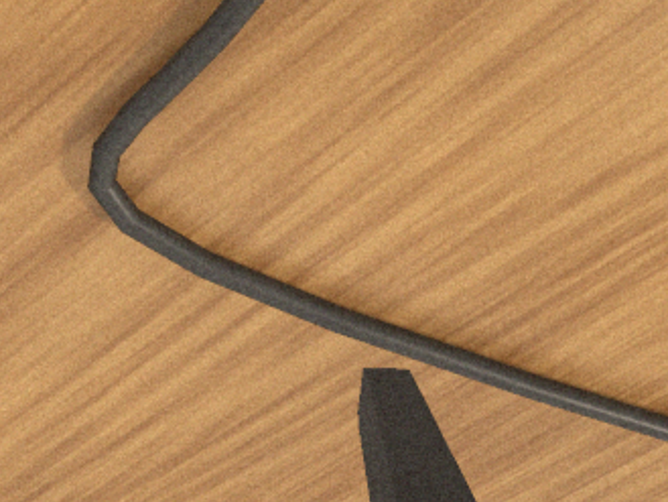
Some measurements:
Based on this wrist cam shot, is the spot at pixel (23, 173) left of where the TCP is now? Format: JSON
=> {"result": true}
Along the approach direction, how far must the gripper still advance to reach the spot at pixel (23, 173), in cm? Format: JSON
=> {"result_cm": 5.8}
